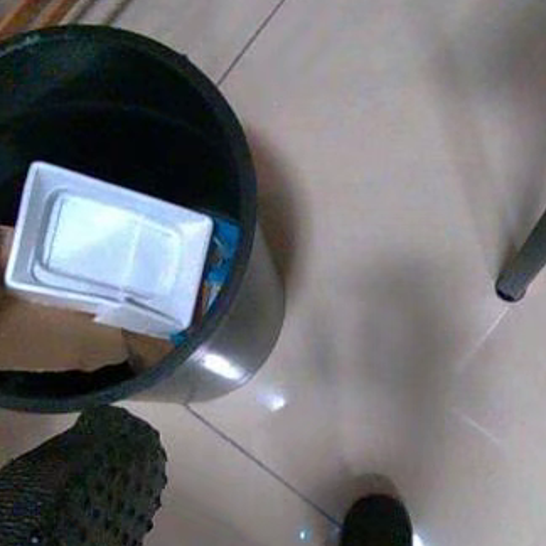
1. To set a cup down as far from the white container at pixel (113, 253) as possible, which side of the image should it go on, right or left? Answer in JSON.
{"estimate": "right"}
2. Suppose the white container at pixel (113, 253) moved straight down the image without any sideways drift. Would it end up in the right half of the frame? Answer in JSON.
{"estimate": "no"}
